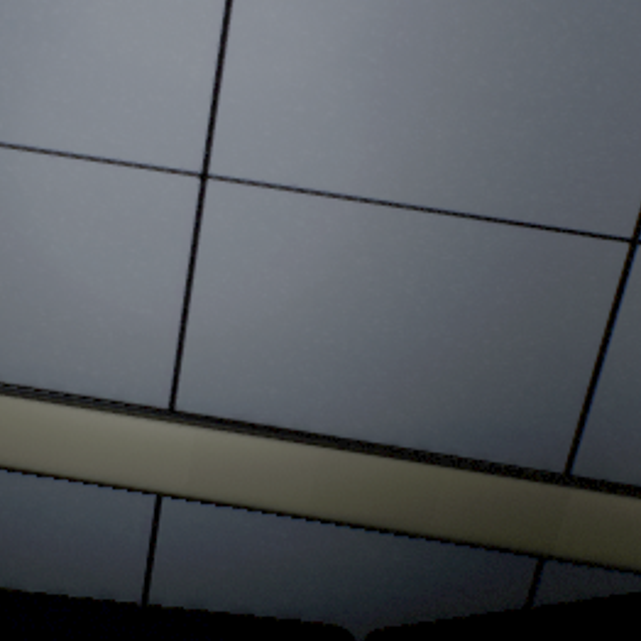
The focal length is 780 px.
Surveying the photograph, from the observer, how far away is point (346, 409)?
1.62m

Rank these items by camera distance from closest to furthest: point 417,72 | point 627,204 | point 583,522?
point 417,72
point 627,204
point 583,522

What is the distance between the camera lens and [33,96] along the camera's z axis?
1.40m

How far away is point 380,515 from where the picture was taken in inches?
64.2

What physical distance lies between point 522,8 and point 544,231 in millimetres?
402

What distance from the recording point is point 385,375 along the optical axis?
5.27 feet

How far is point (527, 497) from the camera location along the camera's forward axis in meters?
1.64

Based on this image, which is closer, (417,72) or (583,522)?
(417,72)

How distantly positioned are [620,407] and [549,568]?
380 mm

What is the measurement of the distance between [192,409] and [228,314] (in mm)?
218

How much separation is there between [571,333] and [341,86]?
0.65 m

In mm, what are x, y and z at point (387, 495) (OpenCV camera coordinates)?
(123, 350, 1620)

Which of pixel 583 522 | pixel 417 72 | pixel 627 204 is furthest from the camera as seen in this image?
pixel 583 522

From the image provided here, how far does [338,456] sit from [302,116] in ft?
2.18

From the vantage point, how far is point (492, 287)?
1572 mm

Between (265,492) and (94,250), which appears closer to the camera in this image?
(94,250)

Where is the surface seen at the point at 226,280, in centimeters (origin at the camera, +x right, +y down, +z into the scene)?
(-19, -8, 152)

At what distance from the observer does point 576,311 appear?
1599 millimetres

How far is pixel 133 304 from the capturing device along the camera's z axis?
1522 millimetres

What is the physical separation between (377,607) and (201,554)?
40 centimetres

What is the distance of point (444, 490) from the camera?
163 centimetres

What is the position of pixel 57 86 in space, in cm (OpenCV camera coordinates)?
(-49, -44, 140)

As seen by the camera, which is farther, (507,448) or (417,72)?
(507,448)
